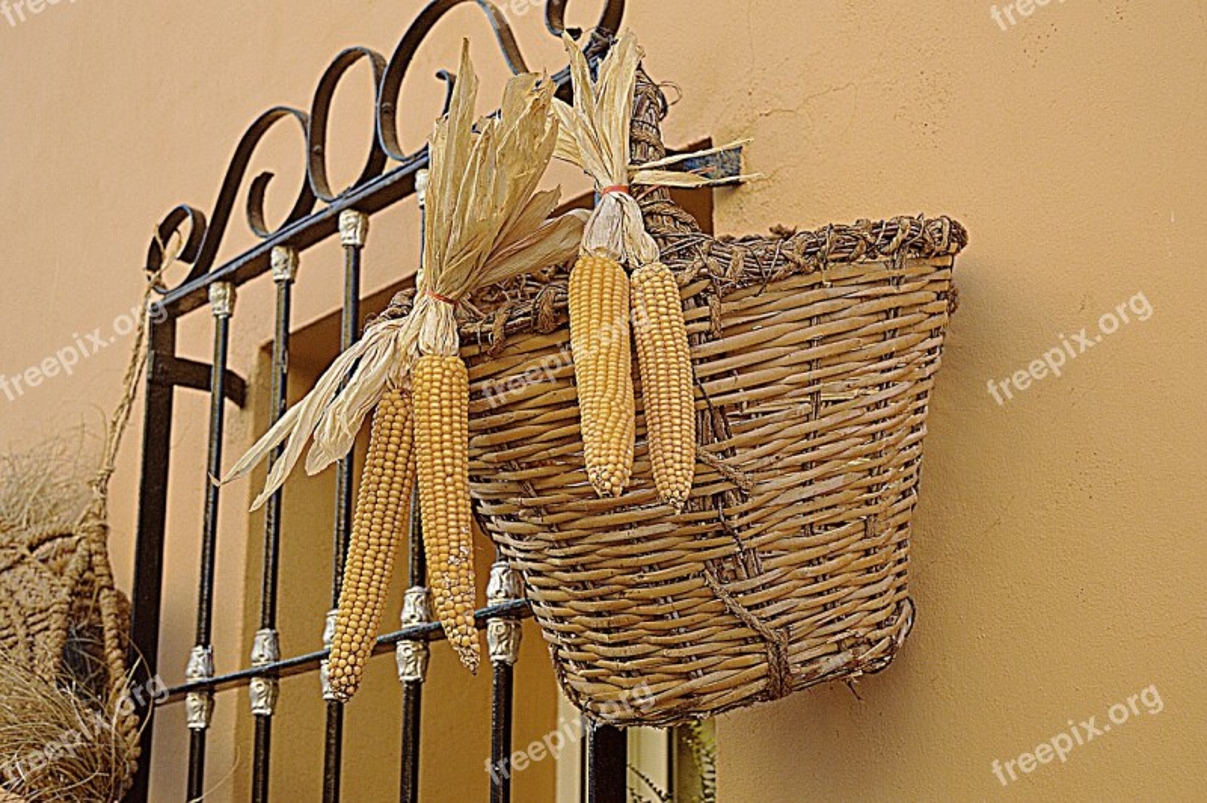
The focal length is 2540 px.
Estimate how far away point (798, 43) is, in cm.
176.9
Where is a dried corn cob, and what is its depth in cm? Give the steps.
Location: (445, 494)
Edge pixels: (436, 355), (469, 669)
Size in pixels = sqrt((469 - 436)^2 + (669 - 355)^2) = 316 px
True size: about 17.3 cm
Distance = focal length * true size / size in pixels = 2540 * 17.3 / 316 = 139.1 cm
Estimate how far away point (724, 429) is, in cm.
142.6
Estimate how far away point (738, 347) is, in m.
1.424
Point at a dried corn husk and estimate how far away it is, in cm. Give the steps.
Location: (453, 264)
Edge pixels: (258, 504), (548, 83)
Size in pixels = sqrt((548 - 258)^2 + (504 - 83)^2) = 511 px
True size: about 29.1 cm
Distance = focal length * true size / size in pixels = 2540 * 29.1 / 511 = 144.6 cm
